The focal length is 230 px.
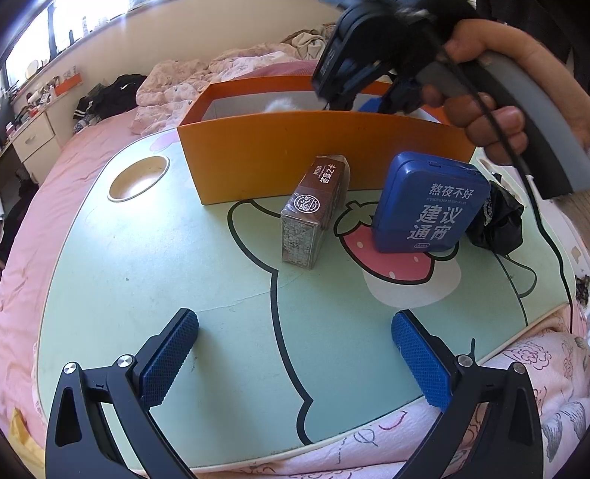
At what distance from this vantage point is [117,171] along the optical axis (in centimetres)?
21.1

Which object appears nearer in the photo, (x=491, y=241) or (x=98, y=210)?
(x=491, y=241)

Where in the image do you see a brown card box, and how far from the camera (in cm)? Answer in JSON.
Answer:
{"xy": [314, 213], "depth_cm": 10.5}

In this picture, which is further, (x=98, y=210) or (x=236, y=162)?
(x=98, y=210)

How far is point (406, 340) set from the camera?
0.090m

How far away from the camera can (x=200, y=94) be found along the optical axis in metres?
0.164

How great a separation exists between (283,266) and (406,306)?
0.076 m

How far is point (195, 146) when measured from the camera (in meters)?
0.125

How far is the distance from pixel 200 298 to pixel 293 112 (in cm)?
12.0

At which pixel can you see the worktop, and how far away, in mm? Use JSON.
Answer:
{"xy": [146, 295], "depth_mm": 118}

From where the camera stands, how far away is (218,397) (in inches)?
3.39

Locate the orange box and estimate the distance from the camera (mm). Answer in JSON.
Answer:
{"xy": [325, 153], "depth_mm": 144}

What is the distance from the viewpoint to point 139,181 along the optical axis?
200mm

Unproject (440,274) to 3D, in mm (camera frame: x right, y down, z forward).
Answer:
(97, 23, 130)

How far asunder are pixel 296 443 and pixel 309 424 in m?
0.011

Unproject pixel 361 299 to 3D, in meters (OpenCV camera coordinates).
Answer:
(0.037, 0.033, 0.120)

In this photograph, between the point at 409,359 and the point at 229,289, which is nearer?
the point at 409,359

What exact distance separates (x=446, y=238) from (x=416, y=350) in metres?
0.082

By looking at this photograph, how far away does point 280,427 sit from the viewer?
0.079 m

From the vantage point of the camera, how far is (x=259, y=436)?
0.075 m

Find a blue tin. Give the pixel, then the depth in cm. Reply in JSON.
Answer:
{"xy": [429, 205], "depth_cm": 10.5}
